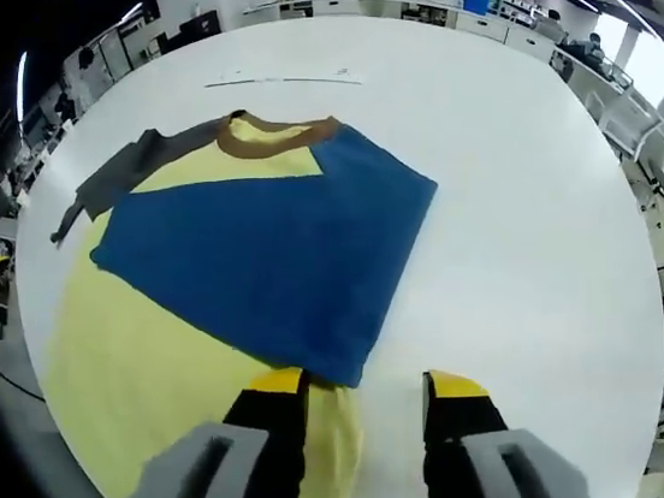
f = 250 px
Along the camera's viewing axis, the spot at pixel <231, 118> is twenty-five centimetres out.
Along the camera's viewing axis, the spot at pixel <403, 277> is fifteen centimetres out.
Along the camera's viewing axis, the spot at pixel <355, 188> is seventeen centimetres out.
